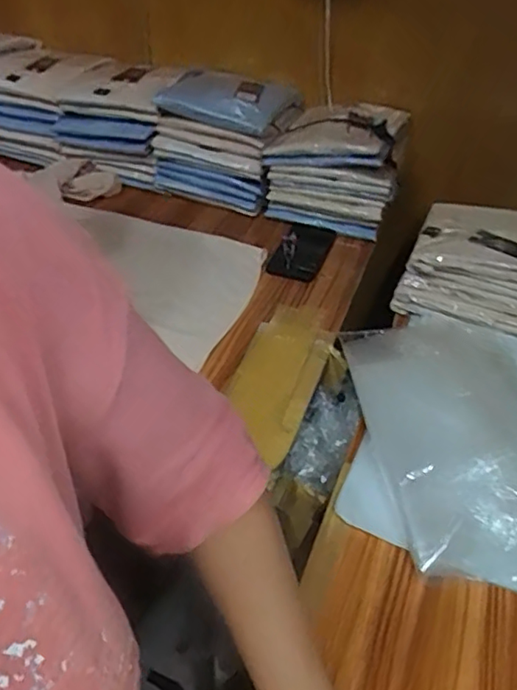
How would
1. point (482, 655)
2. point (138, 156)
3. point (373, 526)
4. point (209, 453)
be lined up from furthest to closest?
point (138, 156), point (373, 526), point (482, 655), point (209, 453)

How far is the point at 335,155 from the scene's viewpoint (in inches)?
39.68

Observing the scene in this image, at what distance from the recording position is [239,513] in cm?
39.6

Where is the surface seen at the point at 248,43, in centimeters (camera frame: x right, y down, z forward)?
(-2.0, -61.3, 118.5)

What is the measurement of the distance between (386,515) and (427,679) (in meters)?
0.152

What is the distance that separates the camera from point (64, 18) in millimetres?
1305

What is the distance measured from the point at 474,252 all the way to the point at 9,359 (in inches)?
29.15

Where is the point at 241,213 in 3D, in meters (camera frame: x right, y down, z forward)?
(-0.032, -0.254, 1.120)

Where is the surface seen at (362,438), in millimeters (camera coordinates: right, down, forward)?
(117, 105, 652)

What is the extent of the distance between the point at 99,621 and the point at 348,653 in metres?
0.374

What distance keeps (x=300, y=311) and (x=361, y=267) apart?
195mm

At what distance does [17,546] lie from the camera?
0.642 feet

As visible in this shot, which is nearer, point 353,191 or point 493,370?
point 493,370

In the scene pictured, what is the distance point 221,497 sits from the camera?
15.44 inches

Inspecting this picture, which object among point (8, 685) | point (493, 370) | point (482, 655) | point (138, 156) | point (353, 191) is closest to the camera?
point (8, 685)

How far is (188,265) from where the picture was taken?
3.462 ft

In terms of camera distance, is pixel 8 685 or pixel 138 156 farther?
pixel 138 156

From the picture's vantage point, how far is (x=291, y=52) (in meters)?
1.146

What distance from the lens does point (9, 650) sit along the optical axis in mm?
187

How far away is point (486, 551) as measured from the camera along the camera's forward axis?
1.792 ft

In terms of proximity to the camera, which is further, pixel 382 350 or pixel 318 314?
pixel 318 314

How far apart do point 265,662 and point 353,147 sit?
2.725ft

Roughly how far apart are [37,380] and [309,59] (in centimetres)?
108.9
